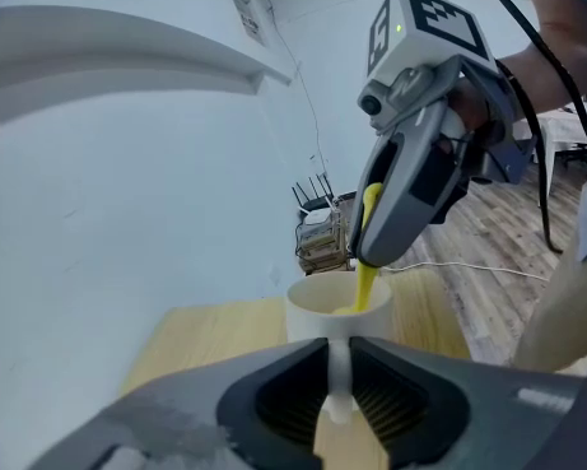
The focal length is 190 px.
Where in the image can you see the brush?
(364, 291)

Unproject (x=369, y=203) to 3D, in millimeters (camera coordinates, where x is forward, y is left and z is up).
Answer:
(114, -48, 20)

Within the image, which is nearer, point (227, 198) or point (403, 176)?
point (403, 176)

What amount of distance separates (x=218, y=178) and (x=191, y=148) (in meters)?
0.16

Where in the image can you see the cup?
(334, 303)

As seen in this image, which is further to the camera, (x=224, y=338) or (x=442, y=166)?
(x=224, y=338)

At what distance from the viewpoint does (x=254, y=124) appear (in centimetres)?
114.4

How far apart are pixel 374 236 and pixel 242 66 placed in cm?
139.3

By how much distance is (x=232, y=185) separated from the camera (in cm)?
86.2

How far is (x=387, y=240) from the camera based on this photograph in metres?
0.10

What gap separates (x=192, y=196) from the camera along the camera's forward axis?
652mm

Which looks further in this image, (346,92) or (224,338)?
(346,92)

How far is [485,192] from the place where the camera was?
1.03m

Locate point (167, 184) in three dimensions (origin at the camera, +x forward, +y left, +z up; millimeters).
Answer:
(564, 399, 158)

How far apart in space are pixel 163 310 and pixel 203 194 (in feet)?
1.36

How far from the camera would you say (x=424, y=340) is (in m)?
0.15

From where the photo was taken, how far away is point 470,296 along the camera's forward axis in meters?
0.61

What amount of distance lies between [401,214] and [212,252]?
2.258 ft

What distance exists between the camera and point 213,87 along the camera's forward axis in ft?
2.67
